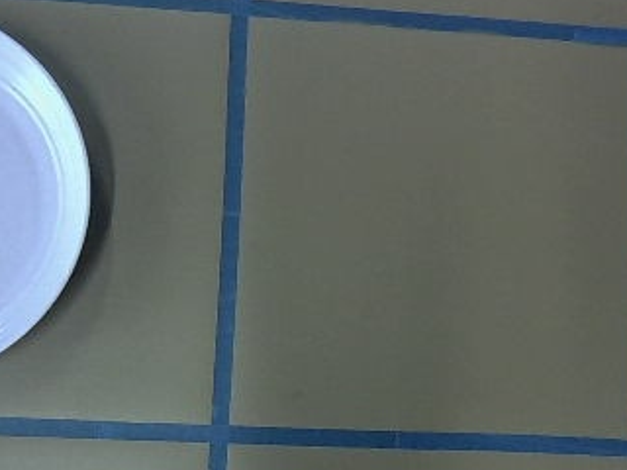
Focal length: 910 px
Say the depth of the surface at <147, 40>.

Roughly 51.4 centimetres.

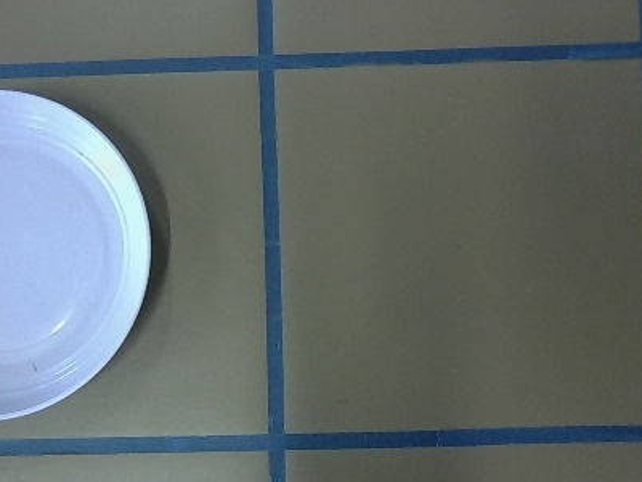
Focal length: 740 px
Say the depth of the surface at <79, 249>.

Roughly 45.5 centimetres.

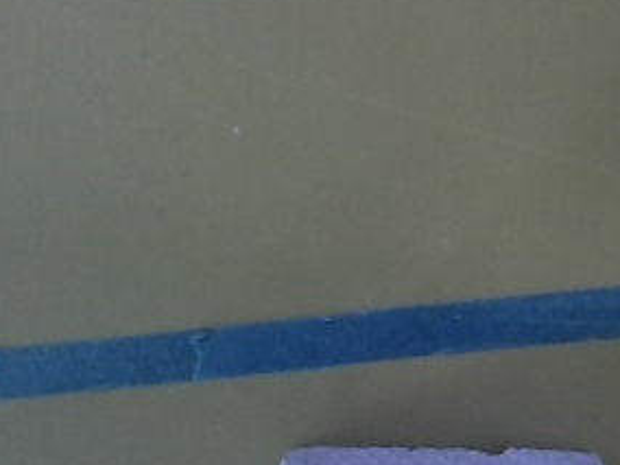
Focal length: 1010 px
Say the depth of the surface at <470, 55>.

Roughly 17.0 centimetres.

